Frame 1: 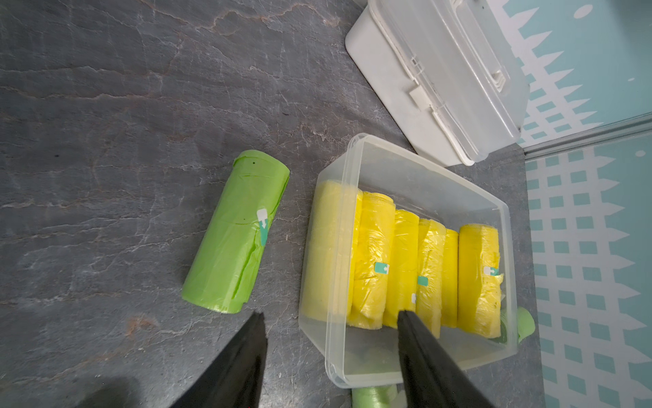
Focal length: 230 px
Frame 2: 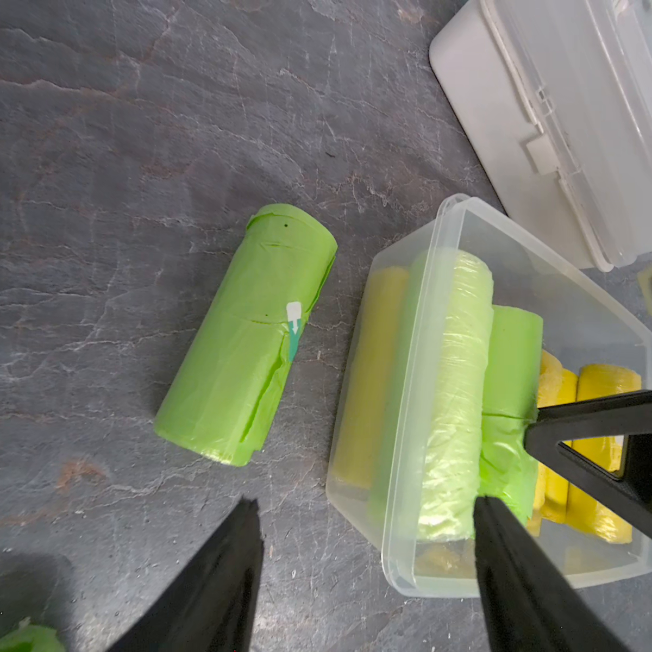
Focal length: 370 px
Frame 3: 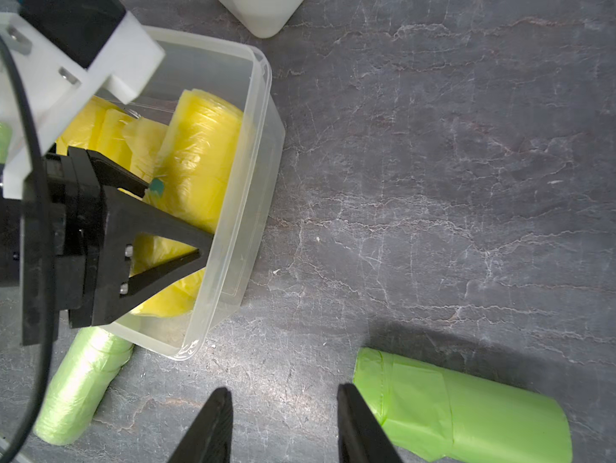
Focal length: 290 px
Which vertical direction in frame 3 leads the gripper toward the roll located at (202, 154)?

up

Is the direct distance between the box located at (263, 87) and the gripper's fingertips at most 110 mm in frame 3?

no

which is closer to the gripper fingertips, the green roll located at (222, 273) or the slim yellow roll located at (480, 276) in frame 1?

green roll

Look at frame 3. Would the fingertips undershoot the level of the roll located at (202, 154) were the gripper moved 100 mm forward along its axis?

yes

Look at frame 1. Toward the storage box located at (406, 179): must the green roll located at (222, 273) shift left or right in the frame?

right

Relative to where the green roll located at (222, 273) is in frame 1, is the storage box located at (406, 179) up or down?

up

